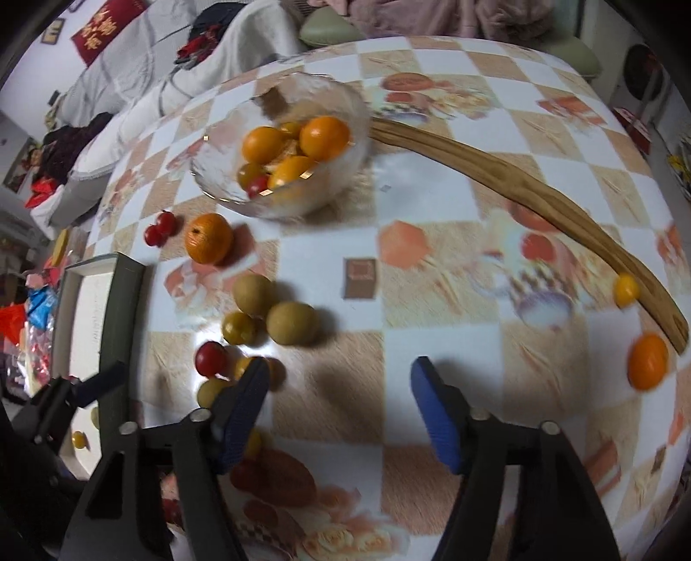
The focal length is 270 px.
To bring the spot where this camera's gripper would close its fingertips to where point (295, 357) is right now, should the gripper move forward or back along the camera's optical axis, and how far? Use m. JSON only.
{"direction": "forward", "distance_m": 0.020}

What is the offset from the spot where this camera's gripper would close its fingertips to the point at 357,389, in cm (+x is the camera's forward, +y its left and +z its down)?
(0.7, -0.9, 1.5)

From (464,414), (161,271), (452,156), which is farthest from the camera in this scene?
(161,271)

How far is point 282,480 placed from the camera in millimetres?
130

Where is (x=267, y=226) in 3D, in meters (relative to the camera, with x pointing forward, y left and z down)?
(0.180, 0.051, -0.049)

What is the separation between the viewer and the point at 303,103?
0.179 m

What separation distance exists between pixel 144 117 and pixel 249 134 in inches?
44.90

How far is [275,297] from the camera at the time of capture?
0.154 meters

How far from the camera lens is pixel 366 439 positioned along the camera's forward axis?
128mm

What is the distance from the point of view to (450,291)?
13.8cm

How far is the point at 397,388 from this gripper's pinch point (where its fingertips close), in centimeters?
3.2

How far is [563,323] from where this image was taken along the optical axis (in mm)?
114

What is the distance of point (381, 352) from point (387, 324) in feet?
0.051

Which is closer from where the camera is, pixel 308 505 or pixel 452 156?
pixel 308 505

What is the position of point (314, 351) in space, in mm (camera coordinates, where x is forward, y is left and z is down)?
(148, 14, 32)

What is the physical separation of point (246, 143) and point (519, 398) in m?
0.248

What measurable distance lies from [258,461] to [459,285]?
15.9cm

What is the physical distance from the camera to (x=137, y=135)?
318 mm

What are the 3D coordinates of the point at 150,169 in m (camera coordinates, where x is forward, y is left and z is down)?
(0.268, 0.262, -0.174)

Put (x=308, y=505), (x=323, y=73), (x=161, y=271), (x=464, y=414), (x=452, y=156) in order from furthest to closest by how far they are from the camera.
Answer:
(x=323, y=73) → (x=161, y=271) → (x=452, y=156) → (x=308, y=505) → (x=464, y=414)

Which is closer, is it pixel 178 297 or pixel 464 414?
pixel 464 414

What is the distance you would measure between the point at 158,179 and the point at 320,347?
0.292 metres

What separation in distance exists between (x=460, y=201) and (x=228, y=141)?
0.594ft

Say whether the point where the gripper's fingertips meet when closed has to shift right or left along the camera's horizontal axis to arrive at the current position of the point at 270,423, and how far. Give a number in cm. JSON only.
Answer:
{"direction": "left", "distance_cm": 4.2}

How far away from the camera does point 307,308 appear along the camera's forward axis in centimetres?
13.8

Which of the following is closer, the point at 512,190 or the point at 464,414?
the point at 464,414

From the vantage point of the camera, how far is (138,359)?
0.183 m
